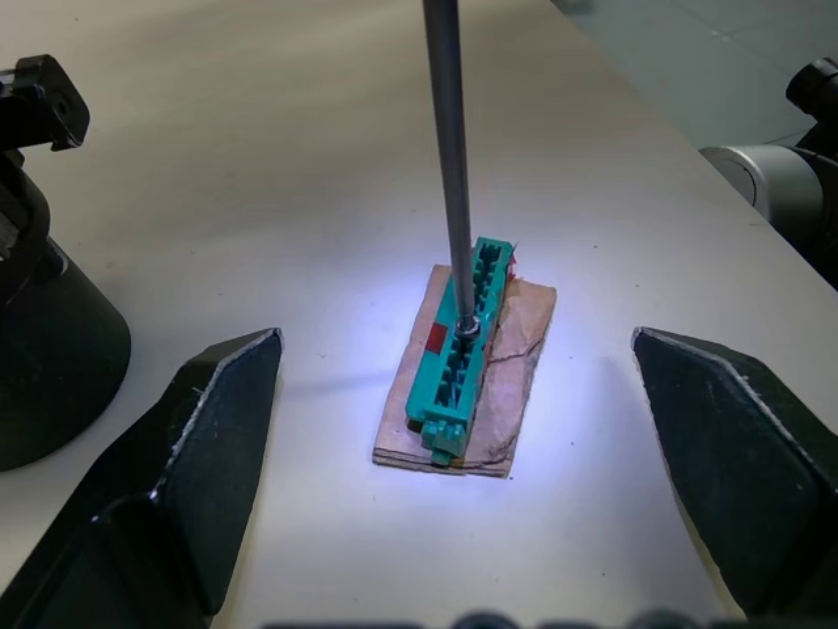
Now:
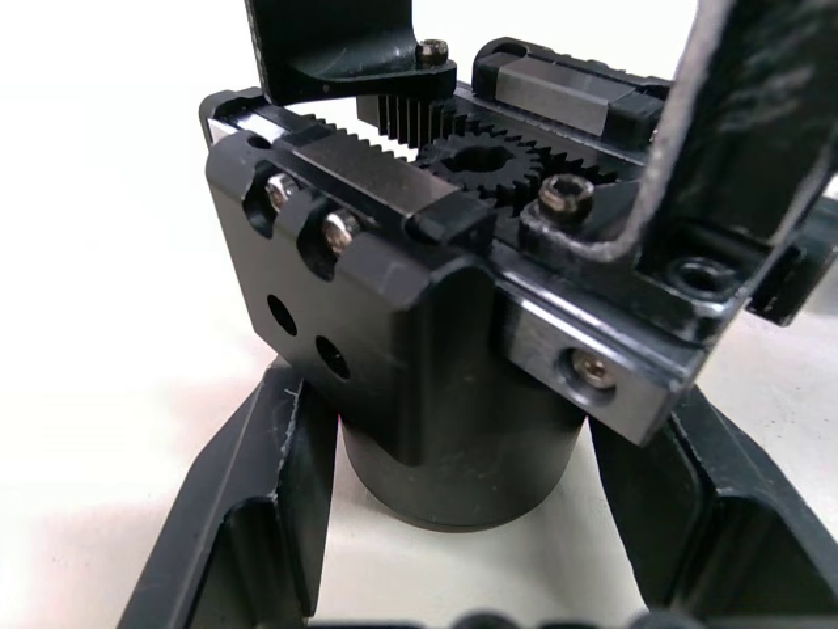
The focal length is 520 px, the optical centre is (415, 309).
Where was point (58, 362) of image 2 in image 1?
out of view
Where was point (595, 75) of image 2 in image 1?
out of view
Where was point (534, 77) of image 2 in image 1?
out of view
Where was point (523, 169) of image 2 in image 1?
out of view
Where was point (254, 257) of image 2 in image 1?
out of view
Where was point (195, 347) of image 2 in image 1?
out of view
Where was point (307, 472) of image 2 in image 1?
on the gripper
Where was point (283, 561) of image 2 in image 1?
on the gripper
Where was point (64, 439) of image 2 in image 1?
out of view
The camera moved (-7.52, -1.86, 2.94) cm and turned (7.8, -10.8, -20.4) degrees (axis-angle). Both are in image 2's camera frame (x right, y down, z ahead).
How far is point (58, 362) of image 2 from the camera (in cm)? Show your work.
Same point in image 1: out of view, so can't triangulate
Estimated depth ≈ 11.3 cm
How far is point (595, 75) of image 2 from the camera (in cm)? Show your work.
Same point in image 1: out of view, so can't triangulate
Estimated depth ≈ 7.3 cm
